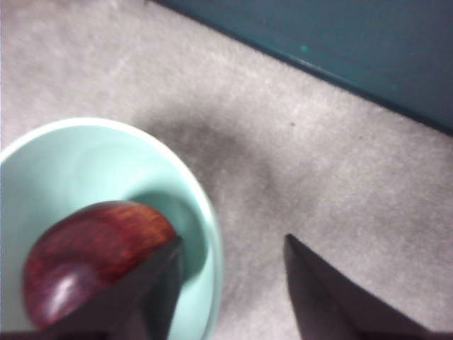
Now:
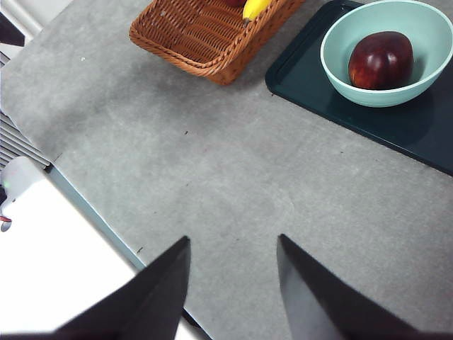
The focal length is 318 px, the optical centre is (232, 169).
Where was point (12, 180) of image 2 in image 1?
out of view
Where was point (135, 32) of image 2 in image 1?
out of view
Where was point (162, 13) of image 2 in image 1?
out of view
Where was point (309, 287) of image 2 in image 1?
on the gripper
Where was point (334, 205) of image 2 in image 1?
hidden
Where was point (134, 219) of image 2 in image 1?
out of view
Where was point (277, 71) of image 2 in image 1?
out of view
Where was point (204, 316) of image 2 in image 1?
out of view
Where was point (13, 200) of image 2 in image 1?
out of view
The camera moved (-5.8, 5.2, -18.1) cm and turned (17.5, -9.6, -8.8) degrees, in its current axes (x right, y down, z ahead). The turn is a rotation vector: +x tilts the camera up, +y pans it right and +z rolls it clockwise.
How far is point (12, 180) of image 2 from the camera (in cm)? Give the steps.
In image 1: out of view, so can't triangulate
Depth ≈ 48.7 cm
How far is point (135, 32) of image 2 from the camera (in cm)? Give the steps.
In image 1: out of view, so can't triangulate
Depth ≈ 44.9 cm
